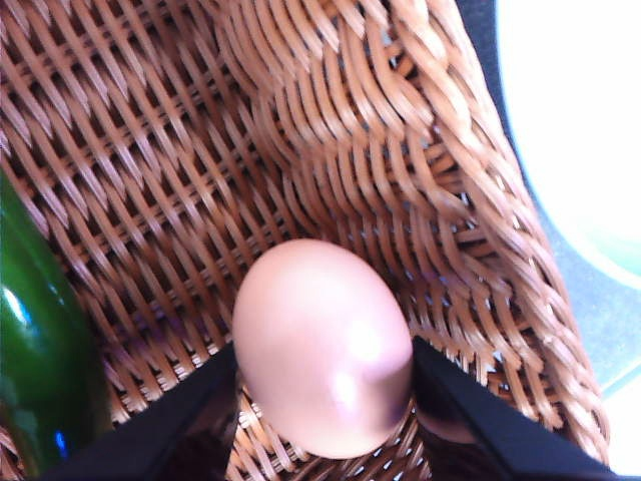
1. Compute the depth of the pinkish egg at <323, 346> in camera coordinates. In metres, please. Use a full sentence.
The distance from the camera to the pinkish egg at <323, 346> is 0.101 m.
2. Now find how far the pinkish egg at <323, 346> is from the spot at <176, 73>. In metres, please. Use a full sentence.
From the spot at <176, 73> to the pinkish egg at <323, 346> it is 0.081 m.
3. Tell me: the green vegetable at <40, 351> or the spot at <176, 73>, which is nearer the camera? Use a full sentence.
In the comparison between the green vegetable at <40, 351> and the spot at <176, 73>, the closer to the camera is the green vegetable at <40, 351>.
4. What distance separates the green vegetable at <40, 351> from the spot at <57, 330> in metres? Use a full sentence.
The segment joining the green vegetable at <40, 351> and the spot at <57, 330> has a length of 0.005 m.
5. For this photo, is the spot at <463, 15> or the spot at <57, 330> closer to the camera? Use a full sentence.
Out of the spot at <463, 15> and the spot at <57, 330>, closest to the camera is the spot at <57, 330>.
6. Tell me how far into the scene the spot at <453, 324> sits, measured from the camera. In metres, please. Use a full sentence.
The camera sees the spot at <453, 324> at a depth of 0.121 m.
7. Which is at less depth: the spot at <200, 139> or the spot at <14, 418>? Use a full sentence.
Depth-wise, of the spot at <200, 139> and the spot at <14, 418>, the nearer is the spot at <14, 418>.
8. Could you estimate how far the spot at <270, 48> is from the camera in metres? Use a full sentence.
The estimated depth of the spot at <270, 48> from the camera is 0.112 m.
